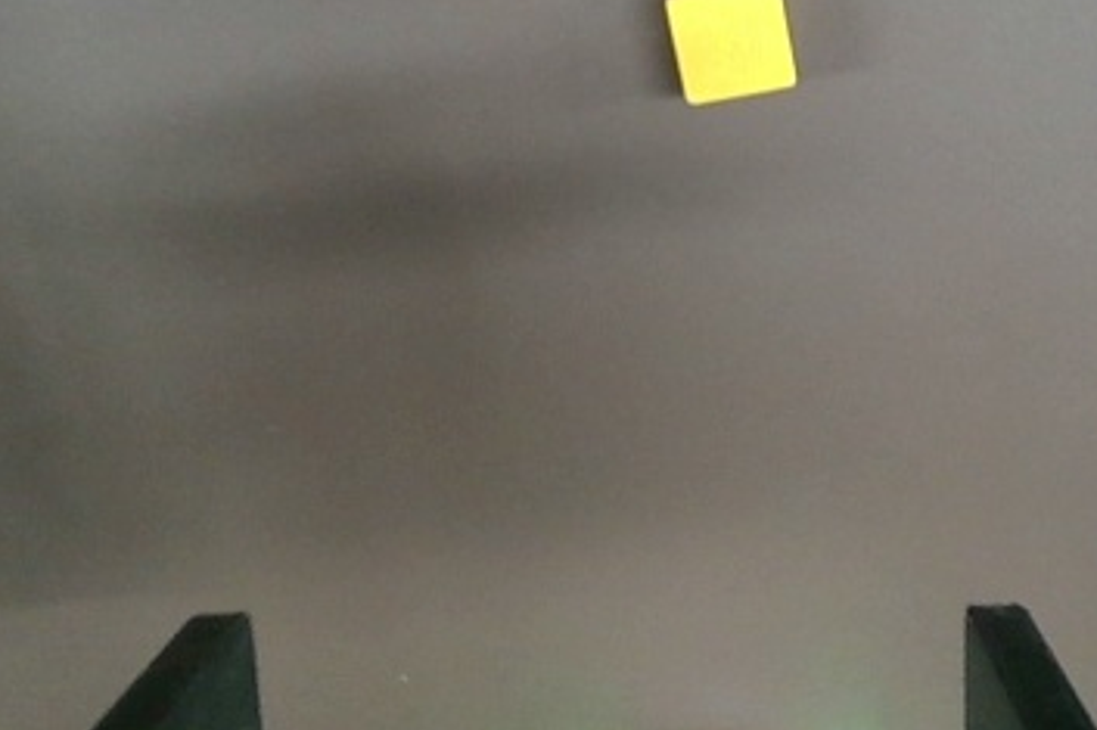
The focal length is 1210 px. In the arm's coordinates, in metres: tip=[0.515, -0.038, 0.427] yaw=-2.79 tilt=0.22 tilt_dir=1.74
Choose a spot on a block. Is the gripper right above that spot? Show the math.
Block: at (728, 13)
Going straight down, the gripper lands at: (692, 39)
Gap right in the image: about 0.016 m
Gap up in the image: about 0.011 m
Image right, in the arm's axes = (cos(yaw), sin(yaw)) = (cos(-2.79), sin(-2.79)) = (-0.939, -0.344)
Image up, in the arm's axes = (-sin(yaw), cos(yaw)) = (0.344, -0.939)
Move = gap right * image right + gap up * image up = 0.016 * (-0.939, -0.344) + 0.011 * (0.344, -0.939) = (-0.011, -0.016) m
New position = tip + move = (0.515, -0.038) + (-0.011, -0.016) = (0.504, -0.054) m
Distance to move = sqrt((-0.011)^2 + (-0.016)^2) = 0.019 m
Lined up (within 0.02 m)? 0.019 < 0.02, so yes
